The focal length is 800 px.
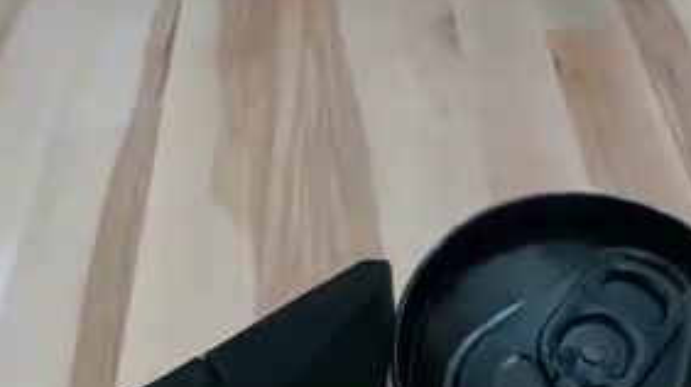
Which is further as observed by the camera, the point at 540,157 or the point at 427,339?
the point at 540,157

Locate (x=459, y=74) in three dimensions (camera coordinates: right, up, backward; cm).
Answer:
(5.4, 5.6, -37.2)

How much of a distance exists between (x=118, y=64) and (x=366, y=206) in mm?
145

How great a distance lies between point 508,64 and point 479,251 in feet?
0.88

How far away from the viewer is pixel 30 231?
0.33 m

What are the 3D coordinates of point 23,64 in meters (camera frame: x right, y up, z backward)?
(-0.143, 0.059, -0.397)

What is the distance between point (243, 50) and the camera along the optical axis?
0.39 metres

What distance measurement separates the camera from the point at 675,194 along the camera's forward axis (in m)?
0.32

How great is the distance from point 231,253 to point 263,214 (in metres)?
0.02

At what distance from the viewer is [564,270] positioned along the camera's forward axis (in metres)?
0.12

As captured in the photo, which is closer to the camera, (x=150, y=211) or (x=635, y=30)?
(x=150, y=211)

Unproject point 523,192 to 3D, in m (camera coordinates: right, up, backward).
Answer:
(0.074, 0.000, -0.324)

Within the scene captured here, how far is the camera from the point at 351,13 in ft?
1.34

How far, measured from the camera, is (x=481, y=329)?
0.12 metres

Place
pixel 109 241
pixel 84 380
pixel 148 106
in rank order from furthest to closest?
pixel 148 106 → pixel 109 241 → pixel 84 380

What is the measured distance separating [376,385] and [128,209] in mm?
252

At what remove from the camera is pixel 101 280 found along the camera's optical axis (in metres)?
0.32

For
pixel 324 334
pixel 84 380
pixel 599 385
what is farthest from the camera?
pixel 84 380

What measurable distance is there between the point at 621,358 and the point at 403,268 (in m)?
0.20

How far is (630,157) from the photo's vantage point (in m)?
0.33

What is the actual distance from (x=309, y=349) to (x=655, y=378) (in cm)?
5.3

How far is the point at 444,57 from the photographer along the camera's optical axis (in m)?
0.38

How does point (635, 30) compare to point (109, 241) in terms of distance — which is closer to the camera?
point (109, 241)
